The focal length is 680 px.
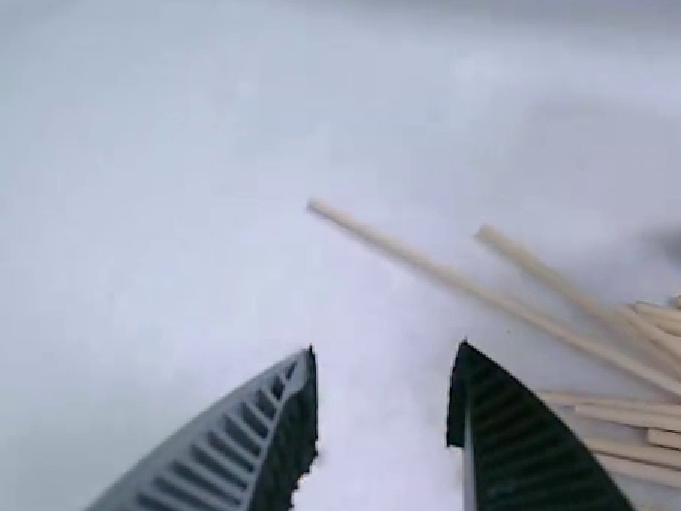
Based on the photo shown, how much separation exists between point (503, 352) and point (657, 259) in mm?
77

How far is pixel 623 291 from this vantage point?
0.266m

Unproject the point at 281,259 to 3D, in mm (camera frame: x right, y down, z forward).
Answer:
(-25, 2, 284)

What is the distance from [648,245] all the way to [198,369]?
0.185 m

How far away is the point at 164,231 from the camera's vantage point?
0.976 feet

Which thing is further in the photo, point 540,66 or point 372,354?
point 540,66

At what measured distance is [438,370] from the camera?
0.250 metres

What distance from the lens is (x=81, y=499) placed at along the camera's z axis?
0.231m

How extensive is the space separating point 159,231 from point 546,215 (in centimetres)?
16.7

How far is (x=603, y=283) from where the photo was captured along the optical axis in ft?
0.879

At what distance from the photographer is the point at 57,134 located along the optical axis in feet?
1.147

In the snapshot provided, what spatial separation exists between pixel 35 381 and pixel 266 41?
0.229 meters

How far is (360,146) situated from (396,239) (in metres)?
0.060

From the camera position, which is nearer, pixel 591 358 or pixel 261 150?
pixel 591 358

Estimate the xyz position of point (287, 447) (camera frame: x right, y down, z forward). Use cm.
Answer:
(-0.9, 3.2, 11.5)

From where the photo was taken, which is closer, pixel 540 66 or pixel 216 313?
pixel 216 313

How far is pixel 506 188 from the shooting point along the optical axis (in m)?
0.301

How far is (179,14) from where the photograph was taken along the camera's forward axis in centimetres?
41.9

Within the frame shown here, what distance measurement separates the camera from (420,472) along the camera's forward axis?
0.752 feet

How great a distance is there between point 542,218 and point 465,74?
105 millimetres

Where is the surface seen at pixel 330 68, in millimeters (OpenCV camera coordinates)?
(-5, -102, 370)
